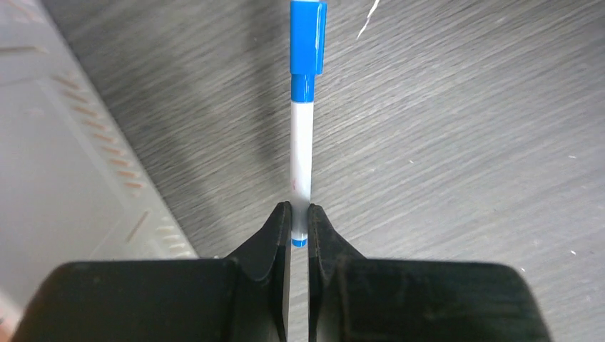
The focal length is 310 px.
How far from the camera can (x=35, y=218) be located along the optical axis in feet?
0.316

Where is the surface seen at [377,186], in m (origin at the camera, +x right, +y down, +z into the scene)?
(0.043, 0.008, 0.176)

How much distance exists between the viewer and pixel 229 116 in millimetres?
153

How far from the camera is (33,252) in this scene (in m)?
0.093

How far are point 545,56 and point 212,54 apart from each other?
161mm

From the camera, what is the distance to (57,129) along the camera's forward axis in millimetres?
115

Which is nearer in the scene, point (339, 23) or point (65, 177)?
point (65, 177)

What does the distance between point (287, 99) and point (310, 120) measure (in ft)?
0.106

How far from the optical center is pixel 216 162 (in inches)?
6.42

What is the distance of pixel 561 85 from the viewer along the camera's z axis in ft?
0.517

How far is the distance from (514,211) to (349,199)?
0.349 feet

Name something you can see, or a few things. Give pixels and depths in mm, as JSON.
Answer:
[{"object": "blue-capped marker", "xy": [302, 142], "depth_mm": 127}]

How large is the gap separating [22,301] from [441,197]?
189mm

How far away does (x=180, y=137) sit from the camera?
15.6 centimetres

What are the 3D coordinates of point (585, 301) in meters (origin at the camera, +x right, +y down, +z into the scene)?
(0.217, 0.100, 0.234)

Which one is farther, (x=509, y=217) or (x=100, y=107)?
(x=509, y=217)

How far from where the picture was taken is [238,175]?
167mm

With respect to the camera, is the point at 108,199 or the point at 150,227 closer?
the point at 108,199
